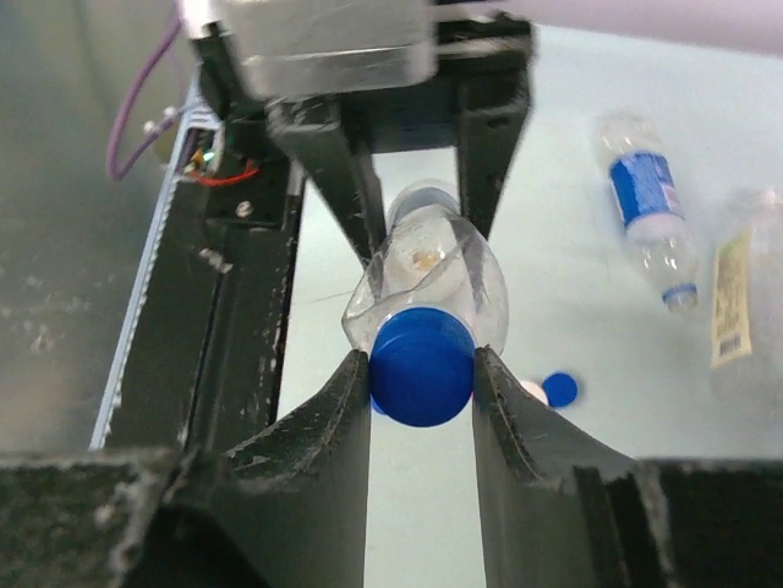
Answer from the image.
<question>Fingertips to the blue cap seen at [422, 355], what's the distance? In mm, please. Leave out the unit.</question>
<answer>18</answer>
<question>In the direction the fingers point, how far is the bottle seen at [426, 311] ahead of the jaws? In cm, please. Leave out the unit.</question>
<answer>0.6</answer>
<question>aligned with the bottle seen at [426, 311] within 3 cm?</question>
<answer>Yes</answer>
